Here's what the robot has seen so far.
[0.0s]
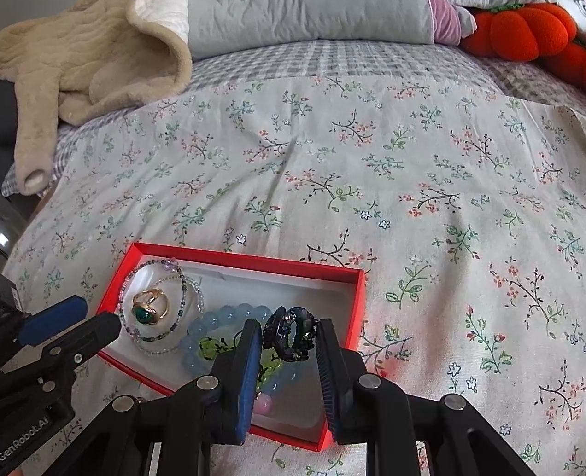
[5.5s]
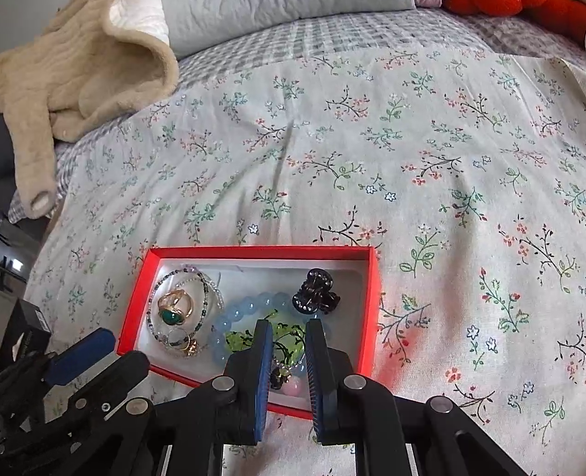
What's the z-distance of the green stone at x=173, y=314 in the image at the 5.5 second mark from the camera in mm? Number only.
186
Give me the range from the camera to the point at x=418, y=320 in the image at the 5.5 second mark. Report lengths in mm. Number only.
172
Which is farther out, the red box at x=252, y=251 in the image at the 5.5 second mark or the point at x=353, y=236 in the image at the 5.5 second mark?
point at x=353, y=236 in the image at the 5.5 second mark
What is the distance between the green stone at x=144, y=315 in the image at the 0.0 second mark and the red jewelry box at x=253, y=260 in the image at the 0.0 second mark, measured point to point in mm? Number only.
89
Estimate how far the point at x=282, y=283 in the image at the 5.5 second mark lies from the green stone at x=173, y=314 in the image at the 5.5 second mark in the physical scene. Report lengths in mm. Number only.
83
